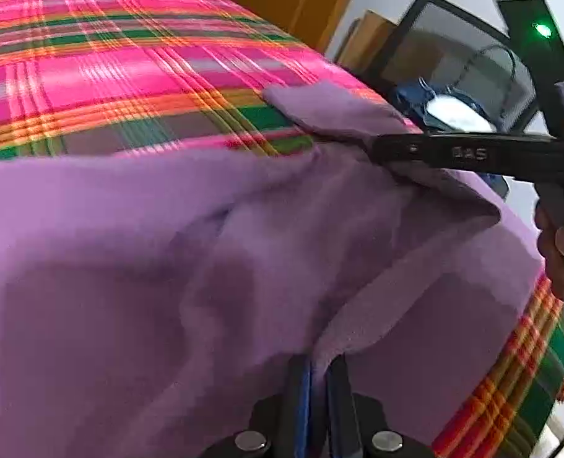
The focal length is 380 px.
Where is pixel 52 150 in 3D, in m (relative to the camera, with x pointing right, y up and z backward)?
(-0.135, 0.049, -0.191)

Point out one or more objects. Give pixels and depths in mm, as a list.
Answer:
- purple garment (43, 277): 134 mm

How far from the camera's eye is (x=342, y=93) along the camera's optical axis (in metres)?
0.357

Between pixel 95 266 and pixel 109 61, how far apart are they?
229mm

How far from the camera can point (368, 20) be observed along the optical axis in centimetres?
105.5

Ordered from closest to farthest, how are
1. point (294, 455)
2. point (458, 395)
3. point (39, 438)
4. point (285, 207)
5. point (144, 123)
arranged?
point (294, 455) < point (39, 438) < point (458, 395) < point (285, 207) < point (144, 123)

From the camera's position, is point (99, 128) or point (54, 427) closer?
point (54, 427)

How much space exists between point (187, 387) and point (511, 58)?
0.948 metres

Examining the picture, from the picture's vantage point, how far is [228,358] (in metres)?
0.138

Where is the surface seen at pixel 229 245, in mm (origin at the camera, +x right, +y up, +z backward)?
(-24, -7, -170)

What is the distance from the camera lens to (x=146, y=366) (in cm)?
12.8

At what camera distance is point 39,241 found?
0.461 feet

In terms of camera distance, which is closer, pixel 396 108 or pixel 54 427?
pixel 54 427

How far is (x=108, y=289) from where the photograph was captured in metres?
0.143

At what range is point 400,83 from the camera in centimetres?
90.3

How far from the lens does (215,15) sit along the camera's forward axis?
0.487m

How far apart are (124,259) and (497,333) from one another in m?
0.207

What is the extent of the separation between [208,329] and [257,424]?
6.4 centimetres
